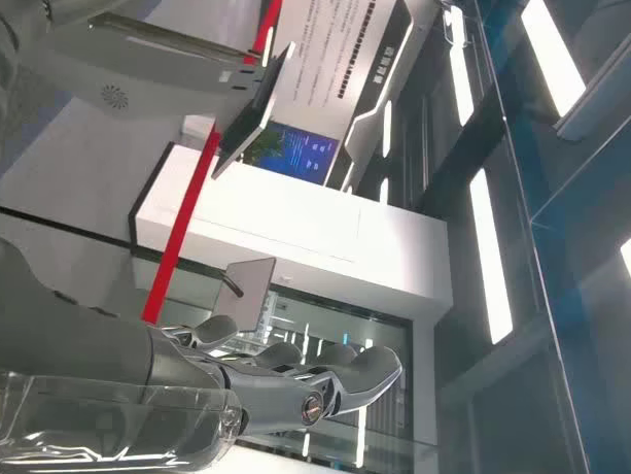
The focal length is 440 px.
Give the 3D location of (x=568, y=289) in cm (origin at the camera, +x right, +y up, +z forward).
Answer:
(132.6, -27.4, 237.6)

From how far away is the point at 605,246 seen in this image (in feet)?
7.457

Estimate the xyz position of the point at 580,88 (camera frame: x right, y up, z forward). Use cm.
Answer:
(147.4, 83.0, 254.6)

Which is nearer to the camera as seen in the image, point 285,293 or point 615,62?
point 615,62

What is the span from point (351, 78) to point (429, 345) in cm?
435.9

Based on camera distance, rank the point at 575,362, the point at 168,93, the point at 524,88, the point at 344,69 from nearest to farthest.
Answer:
the point at 168,93 < the point at 575,362 < the point at 524,88 < the point at 344,69

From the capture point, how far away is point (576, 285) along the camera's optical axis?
2.393m

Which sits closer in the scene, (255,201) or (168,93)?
(168,93)

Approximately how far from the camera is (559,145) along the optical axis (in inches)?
108.50

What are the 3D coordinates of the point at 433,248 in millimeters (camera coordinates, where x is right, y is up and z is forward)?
(1010, -103, 3851)

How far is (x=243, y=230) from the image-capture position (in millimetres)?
3558

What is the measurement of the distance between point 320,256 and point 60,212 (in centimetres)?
193.7

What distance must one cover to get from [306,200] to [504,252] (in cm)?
163.7

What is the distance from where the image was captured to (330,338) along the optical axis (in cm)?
387.6

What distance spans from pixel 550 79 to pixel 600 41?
13.27 inches

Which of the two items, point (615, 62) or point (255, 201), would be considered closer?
point (615, 62)

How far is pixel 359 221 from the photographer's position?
3855 millimetres

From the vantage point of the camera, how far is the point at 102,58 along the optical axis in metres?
1.416

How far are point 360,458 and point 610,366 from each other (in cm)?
181.9

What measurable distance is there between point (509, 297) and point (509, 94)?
148.1 cm

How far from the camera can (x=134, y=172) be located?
316.4 centimetres

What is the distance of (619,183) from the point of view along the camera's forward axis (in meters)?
2.289

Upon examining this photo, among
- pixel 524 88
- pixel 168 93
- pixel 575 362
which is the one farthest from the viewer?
pixel 524 88
